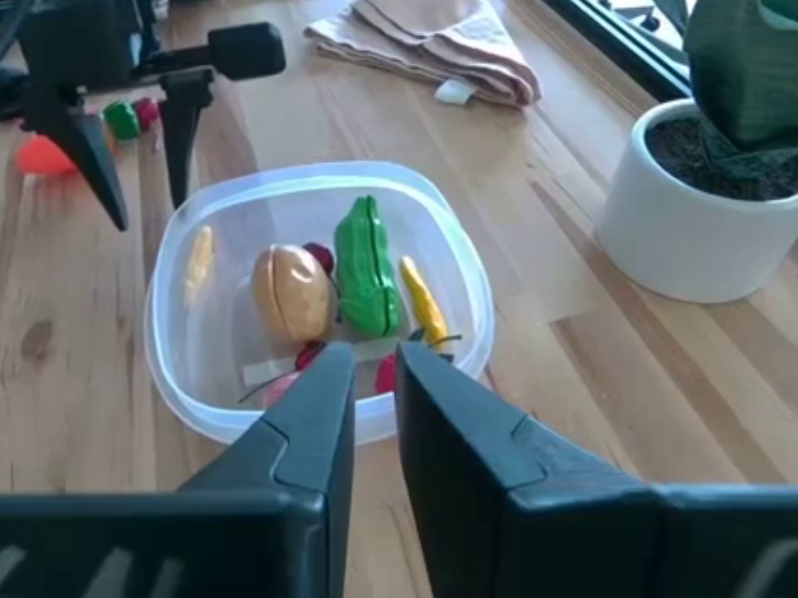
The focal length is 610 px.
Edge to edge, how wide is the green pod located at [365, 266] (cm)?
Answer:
Roughly 3 centimeters.
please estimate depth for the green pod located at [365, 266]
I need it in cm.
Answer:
I'd say 37 centimeters.
